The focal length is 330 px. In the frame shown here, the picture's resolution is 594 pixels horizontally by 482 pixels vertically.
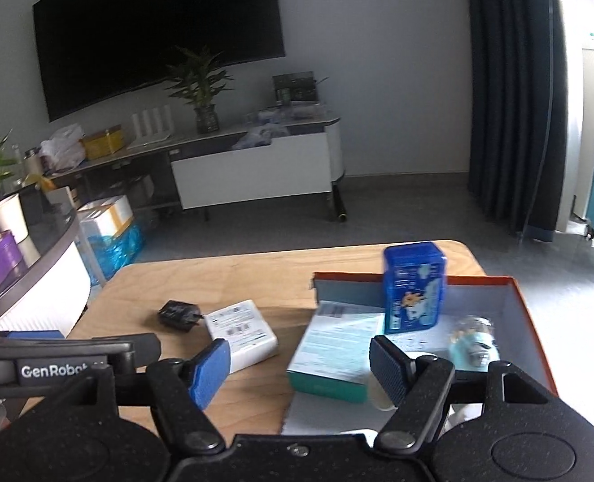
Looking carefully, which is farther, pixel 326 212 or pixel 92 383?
pixel 326 212

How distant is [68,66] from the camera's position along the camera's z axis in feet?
4.211

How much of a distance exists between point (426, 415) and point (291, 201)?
1.567 meters

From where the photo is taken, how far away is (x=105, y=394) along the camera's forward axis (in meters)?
0.065

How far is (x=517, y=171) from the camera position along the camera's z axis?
1025 mm

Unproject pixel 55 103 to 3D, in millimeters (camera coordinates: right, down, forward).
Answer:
(-1319, -788, 1380)

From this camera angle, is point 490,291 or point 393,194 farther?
point 393,194

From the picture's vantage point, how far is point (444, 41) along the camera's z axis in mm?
1241

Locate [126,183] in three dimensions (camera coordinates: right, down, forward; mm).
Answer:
(-818, -287, 1459)

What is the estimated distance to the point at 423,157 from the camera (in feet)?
5.089

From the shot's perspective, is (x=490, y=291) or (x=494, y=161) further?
(x=494, y=161)

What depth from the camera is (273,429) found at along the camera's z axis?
0.806ft

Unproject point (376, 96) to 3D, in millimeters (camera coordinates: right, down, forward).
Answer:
(360, -674, 1419)

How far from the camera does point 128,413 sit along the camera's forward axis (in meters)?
0.266

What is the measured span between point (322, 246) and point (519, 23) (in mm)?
1131

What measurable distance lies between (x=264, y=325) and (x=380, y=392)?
0.451 feet

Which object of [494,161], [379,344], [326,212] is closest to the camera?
[379,344]

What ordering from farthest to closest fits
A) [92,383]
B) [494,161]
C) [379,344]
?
[494,161] → [379,344] → [92,383]

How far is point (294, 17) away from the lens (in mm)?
1264

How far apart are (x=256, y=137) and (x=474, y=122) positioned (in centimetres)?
96.8

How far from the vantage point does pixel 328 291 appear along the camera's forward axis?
1.164ft

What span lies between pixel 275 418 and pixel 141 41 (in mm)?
1657

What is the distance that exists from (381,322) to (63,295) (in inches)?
26.47
